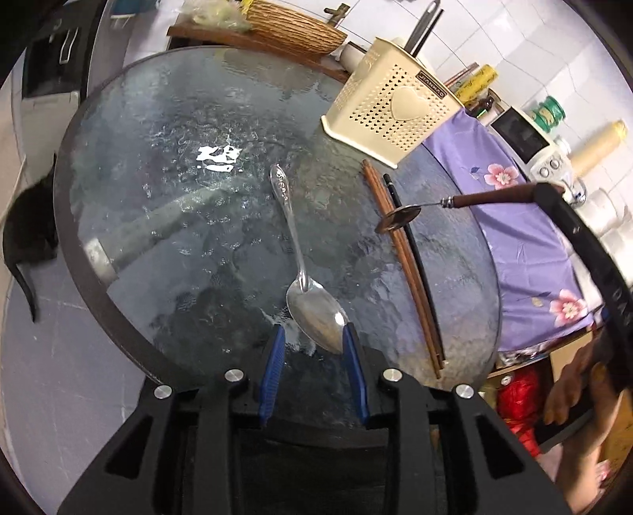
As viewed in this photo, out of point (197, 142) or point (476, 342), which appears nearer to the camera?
point (197, 142)

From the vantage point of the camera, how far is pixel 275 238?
0.168 meters

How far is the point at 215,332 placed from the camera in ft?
0.387

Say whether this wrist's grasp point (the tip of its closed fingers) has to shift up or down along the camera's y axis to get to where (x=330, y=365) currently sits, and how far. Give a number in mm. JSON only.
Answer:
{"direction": "down", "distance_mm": 26}

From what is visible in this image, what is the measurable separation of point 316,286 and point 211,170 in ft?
0.397

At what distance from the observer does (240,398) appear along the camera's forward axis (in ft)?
0.219

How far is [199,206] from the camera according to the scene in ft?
0.485

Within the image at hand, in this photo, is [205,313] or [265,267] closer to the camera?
[205,313]

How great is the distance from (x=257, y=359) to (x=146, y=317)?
0.067 meters

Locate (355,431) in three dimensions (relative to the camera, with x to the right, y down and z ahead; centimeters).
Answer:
(2.5, 10.2, 12.5)

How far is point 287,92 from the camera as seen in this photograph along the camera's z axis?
0.318 m

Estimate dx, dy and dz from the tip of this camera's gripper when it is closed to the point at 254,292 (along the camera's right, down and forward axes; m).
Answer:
(-0.036, -0.020, 0.010)

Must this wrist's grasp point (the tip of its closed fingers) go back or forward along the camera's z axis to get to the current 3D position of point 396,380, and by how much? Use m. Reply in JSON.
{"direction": "back", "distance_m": 0.058}

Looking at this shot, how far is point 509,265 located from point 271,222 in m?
0.854

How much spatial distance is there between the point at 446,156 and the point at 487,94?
0.679 m

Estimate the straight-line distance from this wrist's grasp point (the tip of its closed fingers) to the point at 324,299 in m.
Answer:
0.030

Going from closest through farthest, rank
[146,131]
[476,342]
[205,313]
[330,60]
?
[205,313], [146,131], [476,342], [330,60]

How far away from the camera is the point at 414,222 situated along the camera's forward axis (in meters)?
0.294

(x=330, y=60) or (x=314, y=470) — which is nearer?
(x=314, y=470)

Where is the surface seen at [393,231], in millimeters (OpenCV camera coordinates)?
(81, -37, 243)

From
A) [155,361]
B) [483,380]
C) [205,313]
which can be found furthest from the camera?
[483,380]

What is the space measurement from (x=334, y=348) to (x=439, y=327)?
12.6cm

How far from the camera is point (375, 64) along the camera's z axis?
0.203m

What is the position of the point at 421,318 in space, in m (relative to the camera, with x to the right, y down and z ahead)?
(0.097, 0.047, 0.206)

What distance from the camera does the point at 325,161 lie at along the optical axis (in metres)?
0.255

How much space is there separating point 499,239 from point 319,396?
2.884ft

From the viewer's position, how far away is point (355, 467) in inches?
4.39
